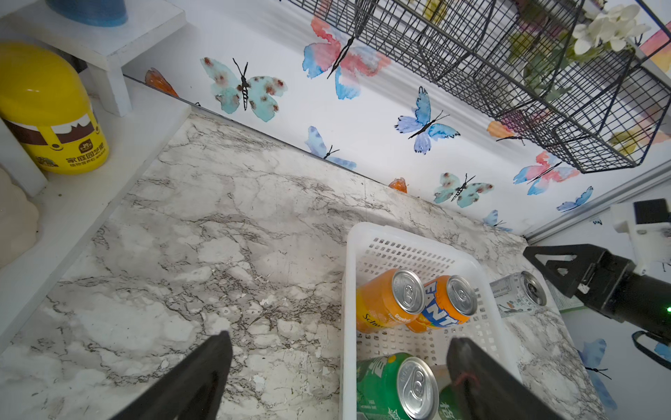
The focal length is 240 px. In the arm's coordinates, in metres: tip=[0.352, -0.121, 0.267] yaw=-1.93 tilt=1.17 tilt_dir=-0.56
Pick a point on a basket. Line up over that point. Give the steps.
Basket: pixel (383, 248)
Spot straight below the gripper: (248, 387)
Offset right in the picture: about 0.155 m
Offset up in the picture: about 0.168 m
Picture right, in the arm's axes = (cos(yaw), sin(yaw)) = (cos(-1.93), sin(-1.93)) = (-0.352, -0.936)
Picture up, in the arm's axes = (-sin(yaw), cos(yaw)) = (0.936, -0.352)
Move = offset right * picture right + offset up * picture up = 0.155 * (-0.352, -0.936) + 0.168 * (0.936, -0.352) = (0.103, -0.204) m
Target = tip + move = (0.352, -0.121) + (0.103, -0.204) = (0.455, -0.325) m
Length of the move = sqrt(0.103^2 + (-0.204)^2) = 0.229 m
Lined up before moving (within 0.02 m)? 0.229 >= 0.02, so no
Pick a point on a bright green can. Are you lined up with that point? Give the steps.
Bright green can: pixel (397, 387)
Spot straight below the gripper: (248, 387)
Offset right in the picture: about 0.124 m
Offset up in the picture: about -0.003 m
Picture right, in the arm's axes = (cos(yaw), sin(yaw)) = (cos(-1.93), sin(-1.93)) = (-0.352, -0.936)
Picture up, in the arm's axes = (-sin(yaw), cos(yaw)) = (0.936, -0.352)
Move = offset right * picture right + offset up * picture up = 0.124 * (-0.352, -0.936) + (-0.003) * (0.936, -0.352) = (-0.046, -0.115) m
Target = tip + move = (0.352, -0.121) + (-0.046, -0.115) = (0.306, -0.236) m
Length of the move = sqrt((-0.046)^2 + (-0.115)^2) = 0.124 m
Lined up (within 0.02 m)? 0.124 >= 0.02, so no
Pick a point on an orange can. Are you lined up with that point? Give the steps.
Orange can: pixel (390, 298)
Spot straight below the gripper: (248, 387)
Offset right in the picture: about 0.129 m
Offset up in the picture: about 0.080 m
Picture right, in the arm's axes = (cos(yaw), sin(yaw)) = (cos(-1.93), sin(-1.93)) = (-0.352, -0.936)
Picture up, in the arm's axes = (-sin(yaw), cos(yaw)) = (0.936, -0.352)
Move = offset right * picture right + offset up * picture up = 0.129 * (-0.352, -0.936) + 0.080 * (0.936, -0.352) = (0.029, -0.149) m
Target = tip + move = (0.352, -0.121) + (0.029, -0.149) = (0.381, -0.270) m
Length of the move = sqrt(0.029^2 + (-0.149)^2) = 0.152 m
Lined up (within 0.02 m)? 0.152 >= 0.02, so no
